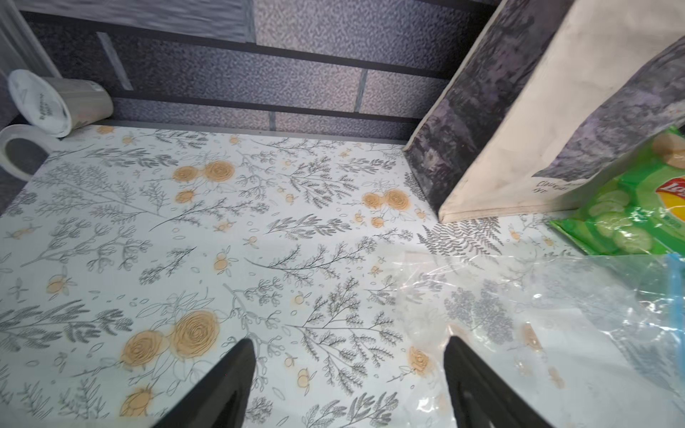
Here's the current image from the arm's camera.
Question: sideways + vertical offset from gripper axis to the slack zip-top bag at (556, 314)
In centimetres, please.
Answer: right by 26.7 / down by 15.9

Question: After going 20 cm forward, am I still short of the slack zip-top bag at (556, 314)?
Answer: no

